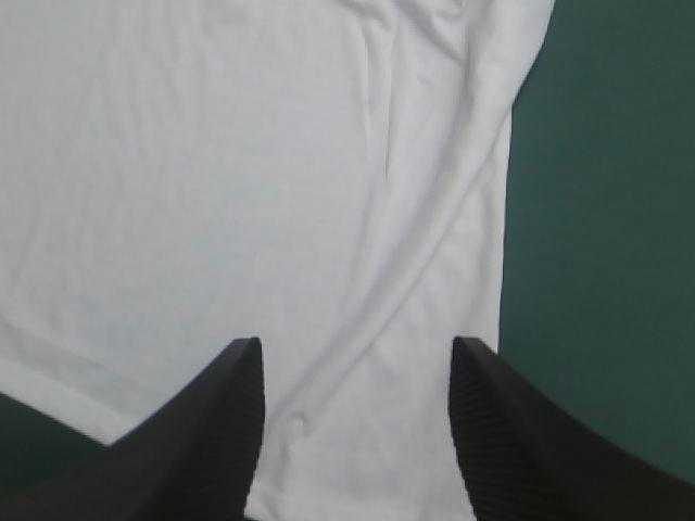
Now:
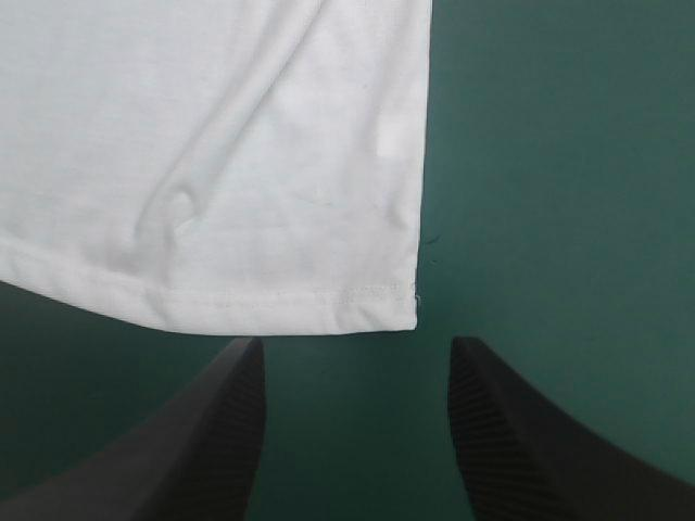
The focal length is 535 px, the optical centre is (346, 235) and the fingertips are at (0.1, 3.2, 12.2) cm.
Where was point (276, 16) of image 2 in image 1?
[379, 284]
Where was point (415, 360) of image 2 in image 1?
out of view
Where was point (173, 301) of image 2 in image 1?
[283, 504]
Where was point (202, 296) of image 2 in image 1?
[307, 503]
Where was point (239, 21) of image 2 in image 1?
[351, 281]
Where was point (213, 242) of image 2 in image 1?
[318, 458]
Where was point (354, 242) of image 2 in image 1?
[433, 471]
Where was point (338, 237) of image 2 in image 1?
[420, 464]
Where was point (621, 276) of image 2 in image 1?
out of view
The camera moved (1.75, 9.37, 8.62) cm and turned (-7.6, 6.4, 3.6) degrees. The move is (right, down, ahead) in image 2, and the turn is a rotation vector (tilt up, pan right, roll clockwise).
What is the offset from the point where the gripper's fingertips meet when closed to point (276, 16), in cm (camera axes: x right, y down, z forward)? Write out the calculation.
Same point in image 1: (379, 284)
Lens distortion: small
Without the rotation = (379, 284) rotated by (7.6, -6.4, -3.6) degrees = (320, 213)
Shift in y = 213 − 16 = 197 px
Pixels from centre = 213 − 235 = -22 px
Depth = (focal length × move down − pixels from centre × move ahead) ÷ shift = (535 × 9.37 − (-22) × 8.62) ÷ 197 = (5012.95 − (-189.64)) ÷ 197 = 5202.59 ÷ 197 = 26.4 cm
Right of the camera = (x − centre x) × depth ÷ focal length = (276 − 346) × 26.4 ÷ 535 = -3.5 cm
Down from the camera = (y − centre y) × depth ÷ focal length = (16 − 235) × 26.4 ÷ 535 = -10.8 cm
From the fingertips = (right, down, depth) − fingertips = (-3.5, -10.8, 26.4) − (0.1, 3.2, 12.2) = (-3.6, -14.0, 14.2) cm
Would closing now pinch that exact spot? no
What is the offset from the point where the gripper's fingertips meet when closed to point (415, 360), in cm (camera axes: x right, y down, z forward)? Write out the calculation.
Same point in image 1: out of view, so can't triangulate
Depth by eye ≈ 26.5 cm
Right of the camera = (x − centre x) × depth ÷ focal length = (415 − 346) × 26.5 ÷ 535 = 3.4 cm
Down from the camera = (y − centre y) × depth ÷ focal length = (360 − 235) × 26.5 ÷ 535 = 6.2 cm
From the fingertips = (right, down, depth) − fingertips = (3.4, 6.2, 26.5) − (0.1, 3.2, 12.2) = (3.3, 3.0, 14.3) cm
Would closing now pinch that exact spot? no
